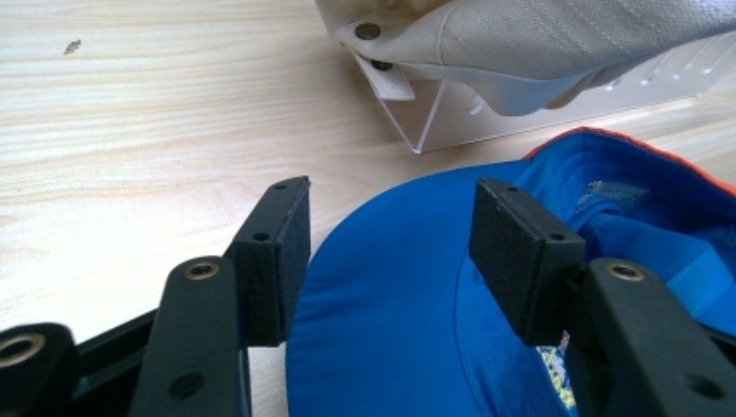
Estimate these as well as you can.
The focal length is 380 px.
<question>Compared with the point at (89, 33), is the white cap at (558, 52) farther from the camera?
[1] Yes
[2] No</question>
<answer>2</answer>
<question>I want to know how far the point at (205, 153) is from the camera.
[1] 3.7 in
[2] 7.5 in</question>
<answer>2</answer>
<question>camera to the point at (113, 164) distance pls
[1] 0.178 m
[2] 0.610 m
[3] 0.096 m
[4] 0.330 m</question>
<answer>1</answer>
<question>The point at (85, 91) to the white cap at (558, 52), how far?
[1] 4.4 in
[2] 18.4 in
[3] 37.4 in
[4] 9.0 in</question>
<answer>4</answer>
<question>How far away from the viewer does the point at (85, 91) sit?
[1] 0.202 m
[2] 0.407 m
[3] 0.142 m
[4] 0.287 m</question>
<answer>1</answer>
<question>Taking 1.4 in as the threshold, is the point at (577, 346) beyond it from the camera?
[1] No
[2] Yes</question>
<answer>2</answer>
